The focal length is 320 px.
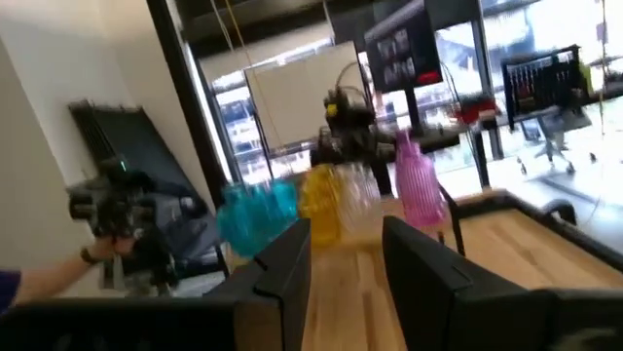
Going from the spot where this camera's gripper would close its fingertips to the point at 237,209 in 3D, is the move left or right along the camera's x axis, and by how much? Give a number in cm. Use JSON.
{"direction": "left", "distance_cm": 14.6}

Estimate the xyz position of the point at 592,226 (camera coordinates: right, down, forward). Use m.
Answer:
(1.847, 0.335, 2.099)

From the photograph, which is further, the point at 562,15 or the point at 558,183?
the point at 562,15

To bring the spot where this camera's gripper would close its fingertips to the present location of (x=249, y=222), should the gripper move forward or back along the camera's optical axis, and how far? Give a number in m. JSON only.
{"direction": "forward", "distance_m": 0.441}

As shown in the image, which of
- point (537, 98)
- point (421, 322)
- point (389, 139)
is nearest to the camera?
point (421, 322)

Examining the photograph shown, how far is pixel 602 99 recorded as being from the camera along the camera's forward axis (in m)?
2.092

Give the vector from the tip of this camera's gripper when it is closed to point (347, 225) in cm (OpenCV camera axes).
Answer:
(4.2, 6.5, 43.4)

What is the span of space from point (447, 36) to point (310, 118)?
5.784 feet

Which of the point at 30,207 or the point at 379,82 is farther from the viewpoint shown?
the point at 30,207

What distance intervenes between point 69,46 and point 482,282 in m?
3.762

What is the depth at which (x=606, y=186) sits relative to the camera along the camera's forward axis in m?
2.562

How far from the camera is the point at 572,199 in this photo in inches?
99.07

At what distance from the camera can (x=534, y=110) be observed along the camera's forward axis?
2.118 meters

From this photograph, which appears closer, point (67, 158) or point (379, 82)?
point (379, 82)

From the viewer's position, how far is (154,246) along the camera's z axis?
0.884 meters

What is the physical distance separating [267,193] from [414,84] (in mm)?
930

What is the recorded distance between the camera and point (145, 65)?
10.631ft

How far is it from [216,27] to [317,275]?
3.311m

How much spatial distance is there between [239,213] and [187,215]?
2.180ft

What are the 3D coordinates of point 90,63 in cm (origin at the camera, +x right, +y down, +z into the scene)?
(-215.5, -107.0, 298.0)

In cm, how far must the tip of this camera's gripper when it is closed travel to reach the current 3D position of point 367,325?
48.4

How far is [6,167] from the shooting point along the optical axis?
2.452 m

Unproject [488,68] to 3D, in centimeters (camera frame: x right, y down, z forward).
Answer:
(187.6, -117.7, 343.8)

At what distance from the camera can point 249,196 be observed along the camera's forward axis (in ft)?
1.866

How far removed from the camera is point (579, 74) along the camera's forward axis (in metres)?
2.060

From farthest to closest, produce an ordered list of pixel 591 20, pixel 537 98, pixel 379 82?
pixel 591 20, pixel 537 98, pixel 379 82

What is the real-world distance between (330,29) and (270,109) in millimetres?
1039
